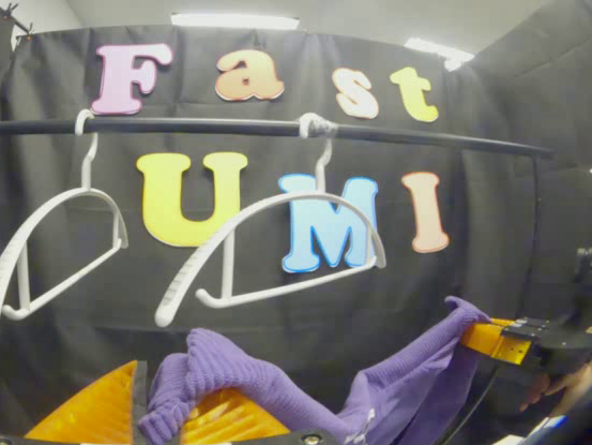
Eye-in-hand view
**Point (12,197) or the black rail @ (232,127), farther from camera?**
Point (12,197) sits farther back.

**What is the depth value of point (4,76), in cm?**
Estimated at 83 centimetres.

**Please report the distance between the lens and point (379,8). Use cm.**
About 217 centimetres.

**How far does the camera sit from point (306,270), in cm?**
That's 96 centimetres.

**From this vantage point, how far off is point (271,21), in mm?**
Approximately 2416 millimetres.

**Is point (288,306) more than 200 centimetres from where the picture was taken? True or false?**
False

